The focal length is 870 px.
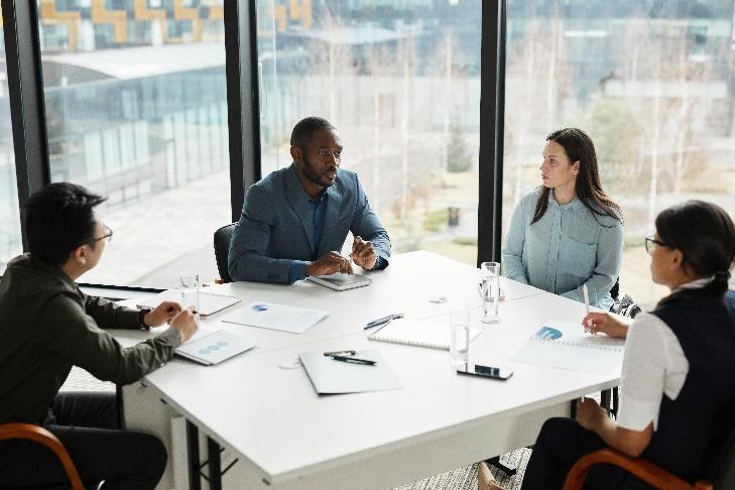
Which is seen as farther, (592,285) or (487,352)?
(592,285)

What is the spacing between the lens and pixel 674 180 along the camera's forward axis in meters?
4.09

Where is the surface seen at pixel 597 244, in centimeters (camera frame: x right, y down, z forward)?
(92, 0, 348)

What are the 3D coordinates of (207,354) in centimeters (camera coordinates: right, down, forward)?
(-47, 32, 256)

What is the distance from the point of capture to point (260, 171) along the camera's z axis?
16.2 ft

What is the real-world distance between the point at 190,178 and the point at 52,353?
2.80 metres

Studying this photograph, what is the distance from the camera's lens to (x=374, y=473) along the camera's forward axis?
2693 mm

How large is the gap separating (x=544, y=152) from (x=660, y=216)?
4.53 feet

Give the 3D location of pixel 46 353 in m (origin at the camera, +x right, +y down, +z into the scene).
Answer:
(-0.89, 0.30, 2.41)

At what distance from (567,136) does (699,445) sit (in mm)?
1662

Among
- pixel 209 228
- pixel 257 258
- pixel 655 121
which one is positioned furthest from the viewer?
pixel 209 228

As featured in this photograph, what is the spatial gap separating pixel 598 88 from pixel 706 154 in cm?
58

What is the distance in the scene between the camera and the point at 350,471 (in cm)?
267

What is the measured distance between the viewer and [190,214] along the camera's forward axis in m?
5.21

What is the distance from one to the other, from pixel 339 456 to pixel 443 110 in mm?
2794

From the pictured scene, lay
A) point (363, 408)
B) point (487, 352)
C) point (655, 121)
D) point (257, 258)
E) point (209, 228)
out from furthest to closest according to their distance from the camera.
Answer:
1. point (209, 228)
2. point (655, 121)
3. point (257, 258)
4. point (487, 352)
5. point (363, 408)

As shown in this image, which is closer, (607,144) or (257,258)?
(257,258)

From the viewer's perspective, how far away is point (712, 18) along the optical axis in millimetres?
3797

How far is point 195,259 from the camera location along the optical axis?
17.3 feet

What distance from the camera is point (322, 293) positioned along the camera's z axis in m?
3.21

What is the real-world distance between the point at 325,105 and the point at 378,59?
402 millimetres

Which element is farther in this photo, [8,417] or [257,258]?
[257,258]

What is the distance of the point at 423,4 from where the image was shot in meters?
4.38
